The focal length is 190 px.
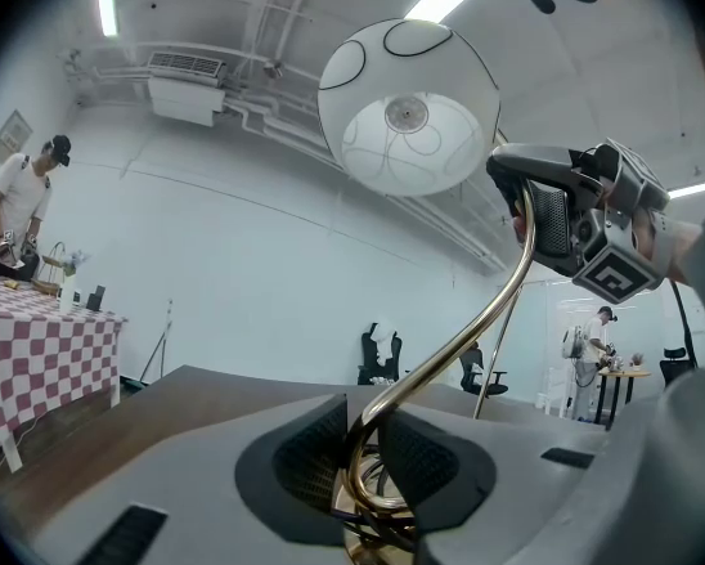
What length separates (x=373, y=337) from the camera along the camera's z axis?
2.244 meters

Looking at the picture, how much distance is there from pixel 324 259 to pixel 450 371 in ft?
9.086

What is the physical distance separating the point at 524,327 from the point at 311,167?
14.968ft

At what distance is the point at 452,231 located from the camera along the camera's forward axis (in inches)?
109.26

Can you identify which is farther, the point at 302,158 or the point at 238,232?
the point at 302,158

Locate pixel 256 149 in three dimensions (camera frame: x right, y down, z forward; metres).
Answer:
(-1.154, -1.599, 1.991)

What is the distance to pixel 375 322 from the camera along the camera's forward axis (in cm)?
241.2

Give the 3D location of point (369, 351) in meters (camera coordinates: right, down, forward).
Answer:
(0.197, 0.804, 2.148)

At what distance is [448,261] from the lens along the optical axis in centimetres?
328.1

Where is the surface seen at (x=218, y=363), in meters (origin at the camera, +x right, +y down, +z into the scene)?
(-1.304, 0.758, 1.581)

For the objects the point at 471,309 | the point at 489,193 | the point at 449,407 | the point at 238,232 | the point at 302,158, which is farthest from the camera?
the point at 471,309

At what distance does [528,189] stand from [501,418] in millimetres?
698

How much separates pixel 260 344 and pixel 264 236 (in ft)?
3.642

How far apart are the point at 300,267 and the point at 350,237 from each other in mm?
748

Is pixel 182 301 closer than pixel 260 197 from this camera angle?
Yes

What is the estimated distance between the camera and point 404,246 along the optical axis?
2.819 meters

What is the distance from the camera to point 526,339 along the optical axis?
2.849m

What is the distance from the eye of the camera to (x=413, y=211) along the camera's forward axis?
252.8 cm

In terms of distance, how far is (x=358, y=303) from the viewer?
2.340 metres

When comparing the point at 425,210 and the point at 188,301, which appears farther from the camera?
the point at 425,210

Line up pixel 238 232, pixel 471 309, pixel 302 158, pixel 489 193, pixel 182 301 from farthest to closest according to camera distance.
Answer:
1. pixel 471 309
2. pixel 489 193
3. pixel 302 158
4. pixel 238 232
5. pixel 182 301

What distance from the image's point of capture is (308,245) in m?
2.153

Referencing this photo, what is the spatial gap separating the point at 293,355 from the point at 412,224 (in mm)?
2533
